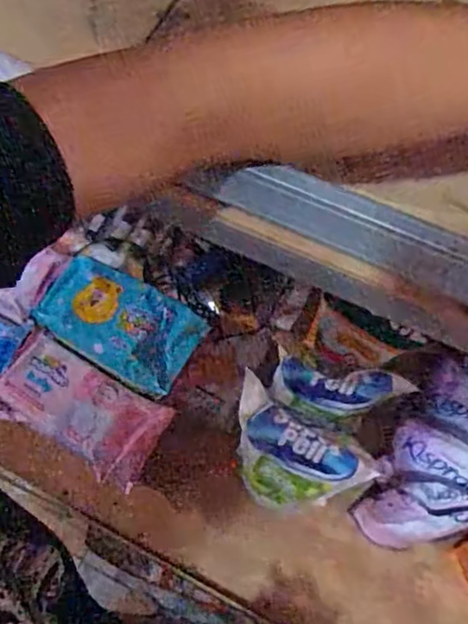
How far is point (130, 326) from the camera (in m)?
0.70
